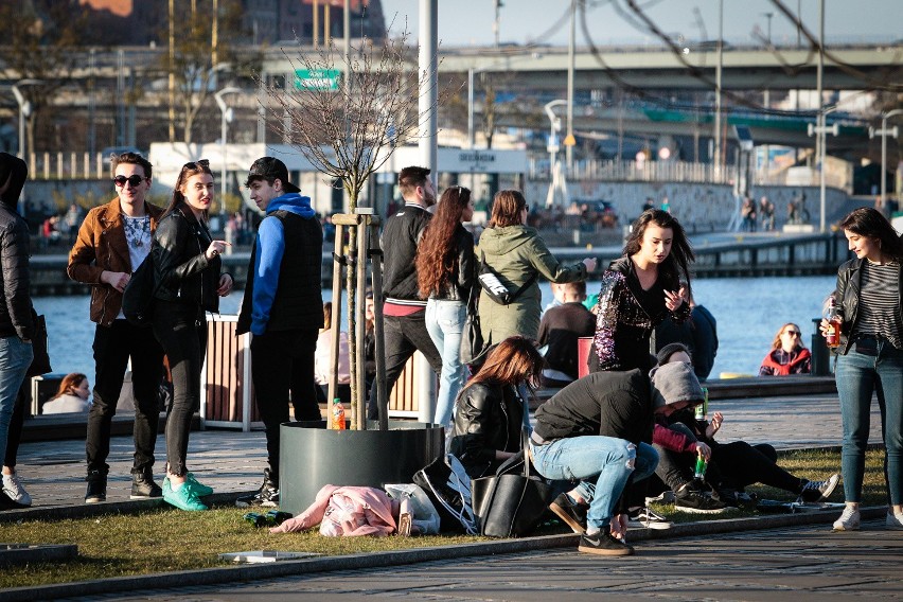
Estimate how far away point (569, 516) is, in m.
17.672
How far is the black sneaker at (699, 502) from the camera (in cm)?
1993.7
